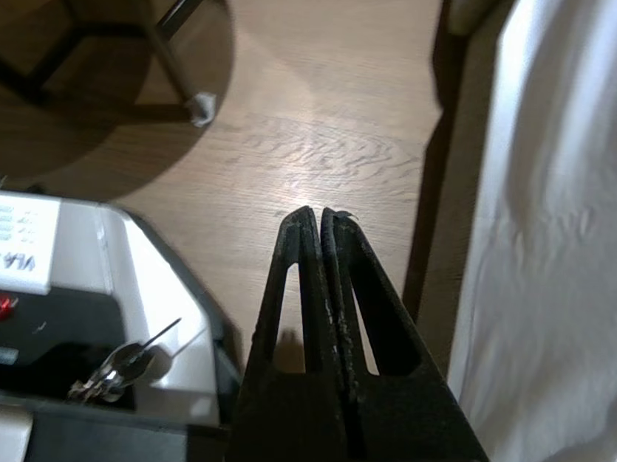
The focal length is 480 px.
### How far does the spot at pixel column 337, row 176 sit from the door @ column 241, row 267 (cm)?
not in frame

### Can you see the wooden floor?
yes

